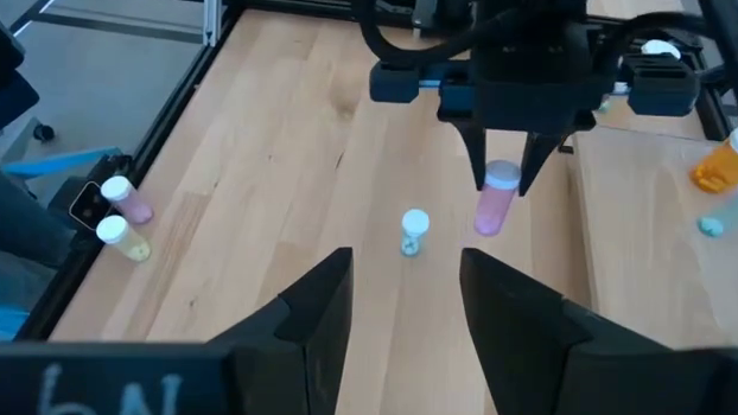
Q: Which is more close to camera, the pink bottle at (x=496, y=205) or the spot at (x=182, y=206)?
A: the pink bottle at (x=496, y=205)
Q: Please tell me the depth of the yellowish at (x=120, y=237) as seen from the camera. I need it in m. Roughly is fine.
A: 0.37 m
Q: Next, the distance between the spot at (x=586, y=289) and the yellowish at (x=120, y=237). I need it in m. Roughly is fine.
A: 0.47 m
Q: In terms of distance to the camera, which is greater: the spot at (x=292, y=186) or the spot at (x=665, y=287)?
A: the spot at (x=292, y=186)
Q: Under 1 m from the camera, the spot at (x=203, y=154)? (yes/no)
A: yes
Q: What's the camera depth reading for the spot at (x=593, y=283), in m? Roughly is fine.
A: 0.37 m
